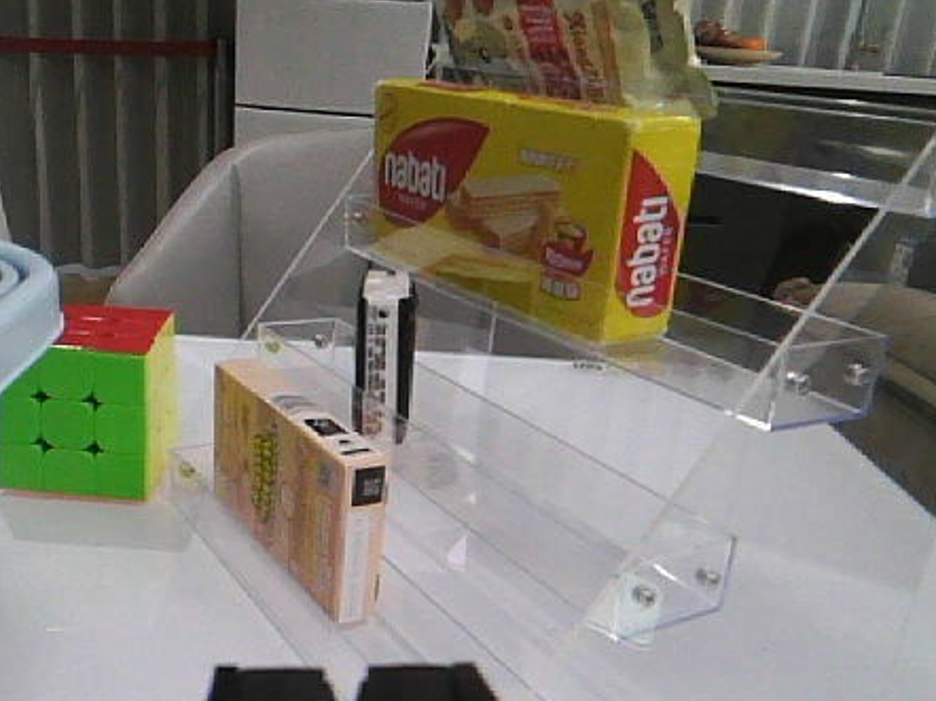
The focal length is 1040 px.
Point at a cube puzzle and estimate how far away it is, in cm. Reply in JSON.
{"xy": [87, 424], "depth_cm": 58.4}
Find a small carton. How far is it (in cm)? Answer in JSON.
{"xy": [303, 481], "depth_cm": 49.2}
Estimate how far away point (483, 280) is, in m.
0.50
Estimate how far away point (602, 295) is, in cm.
42.9
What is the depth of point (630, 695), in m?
0.46
